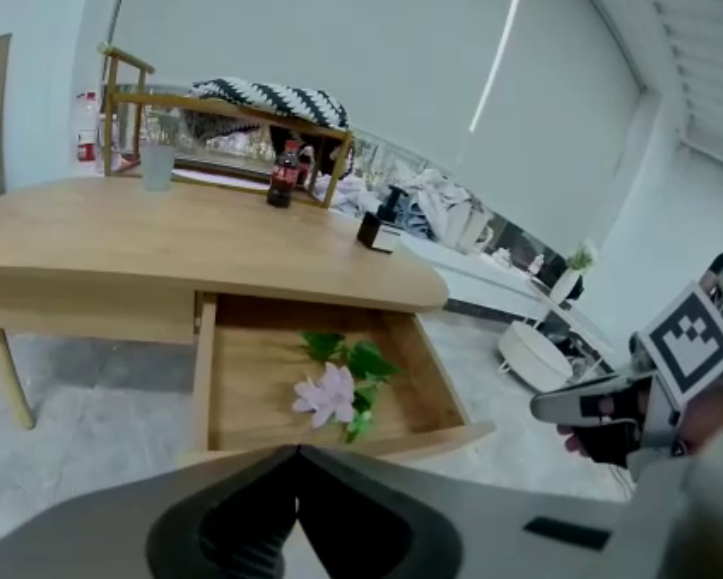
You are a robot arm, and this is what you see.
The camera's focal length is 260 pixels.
In the depth comparison of the wooden coffee table at <178, 253> and the cup at <158, 166>, the closer one is the wooden coffee table.
In the depth comparison of the surface at <317, 204> and the surface at <180, 257>, the closer one is the surface at <180, 257>.
In the depth comparison of the surface at <486, 391> and the surface at <135, 130>, the closer one is the surface at <135, 130>.
